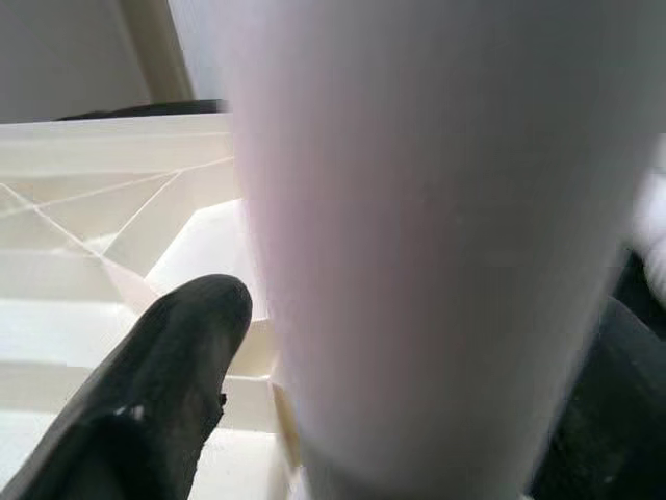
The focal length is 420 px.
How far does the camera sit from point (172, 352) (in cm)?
6.4

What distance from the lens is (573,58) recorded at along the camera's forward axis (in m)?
0.041

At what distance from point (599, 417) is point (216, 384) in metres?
0.059

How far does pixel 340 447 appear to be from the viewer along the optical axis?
2.46 inches

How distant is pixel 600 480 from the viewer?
0.060 meters

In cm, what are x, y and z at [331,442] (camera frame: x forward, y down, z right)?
(6.3, 3.0, 0.0)

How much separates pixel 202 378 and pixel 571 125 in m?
0.061

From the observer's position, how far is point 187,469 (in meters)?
0.062

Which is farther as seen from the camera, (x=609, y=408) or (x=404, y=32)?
(x=609, y=408)

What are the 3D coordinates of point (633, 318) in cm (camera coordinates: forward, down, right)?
(6.8, 1.2, 4.9)

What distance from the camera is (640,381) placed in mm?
59

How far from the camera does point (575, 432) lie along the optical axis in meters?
0.063

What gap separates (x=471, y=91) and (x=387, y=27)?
0.41 inches

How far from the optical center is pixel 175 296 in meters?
0.078

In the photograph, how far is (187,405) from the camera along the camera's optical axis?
0.062m

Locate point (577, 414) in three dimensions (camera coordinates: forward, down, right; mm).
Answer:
(63, 25, 37)
